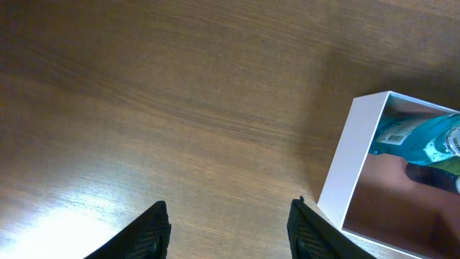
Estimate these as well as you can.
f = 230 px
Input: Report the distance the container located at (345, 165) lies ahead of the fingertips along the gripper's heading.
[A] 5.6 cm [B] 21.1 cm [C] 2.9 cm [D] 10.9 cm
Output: [B]
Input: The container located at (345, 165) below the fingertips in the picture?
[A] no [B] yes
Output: [A]
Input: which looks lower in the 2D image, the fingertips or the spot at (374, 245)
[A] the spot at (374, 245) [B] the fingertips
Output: [A]
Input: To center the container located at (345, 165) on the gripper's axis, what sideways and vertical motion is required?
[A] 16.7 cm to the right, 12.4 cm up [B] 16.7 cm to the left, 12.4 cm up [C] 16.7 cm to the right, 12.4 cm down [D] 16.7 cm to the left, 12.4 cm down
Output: [C]
